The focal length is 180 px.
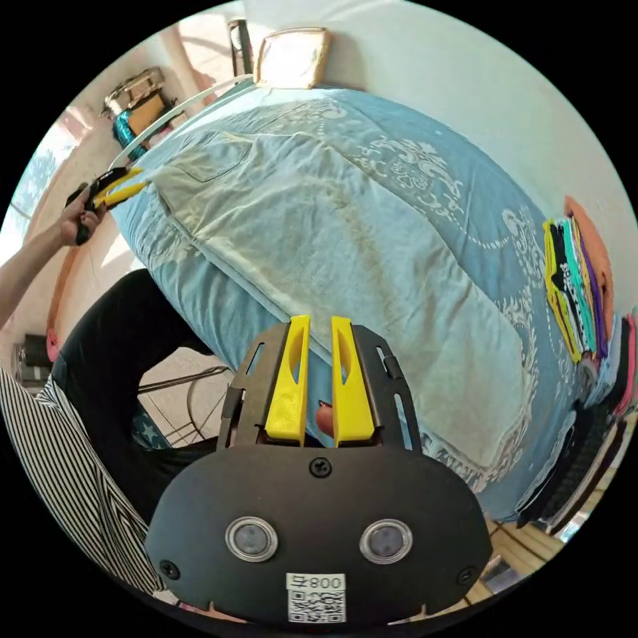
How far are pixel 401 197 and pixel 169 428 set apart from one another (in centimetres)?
182.5

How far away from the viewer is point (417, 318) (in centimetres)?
31.8

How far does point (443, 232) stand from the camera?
361 millimetres

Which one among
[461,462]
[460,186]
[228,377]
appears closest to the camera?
[461,462]

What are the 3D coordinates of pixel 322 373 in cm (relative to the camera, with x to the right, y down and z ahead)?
(0.2, 8.3, 30.4)

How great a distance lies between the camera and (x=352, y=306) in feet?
1.061

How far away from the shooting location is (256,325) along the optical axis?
0.316 m

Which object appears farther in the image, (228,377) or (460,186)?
(228,377)

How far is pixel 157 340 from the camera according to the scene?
448 mm

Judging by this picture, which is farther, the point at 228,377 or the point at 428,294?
the point at 228,377

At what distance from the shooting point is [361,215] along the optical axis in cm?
34.3

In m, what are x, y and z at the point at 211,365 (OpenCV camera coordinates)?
(-0.689, 0.264, 1.018)

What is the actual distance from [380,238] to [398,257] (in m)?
0.052

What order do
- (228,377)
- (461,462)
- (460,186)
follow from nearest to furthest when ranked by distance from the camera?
1. (461,462)
2. (460,186)
3. (228,377)

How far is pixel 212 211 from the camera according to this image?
34.3 centimetres

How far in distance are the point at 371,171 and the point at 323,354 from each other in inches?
18.66

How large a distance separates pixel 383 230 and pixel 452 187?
349 mm

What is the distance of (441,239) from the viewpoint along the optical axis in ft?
1.058

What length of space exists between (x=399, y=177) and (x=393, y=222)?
193 millimetres

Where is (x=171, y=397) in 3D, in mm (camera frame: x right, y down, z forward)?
(-1089, 536, 1014)

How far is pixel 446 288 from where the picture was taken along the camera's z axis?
1.053ft

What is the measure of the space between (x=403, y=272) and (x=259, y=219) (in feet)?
1.009

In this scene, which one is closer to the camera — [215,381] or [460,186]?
[460,186]
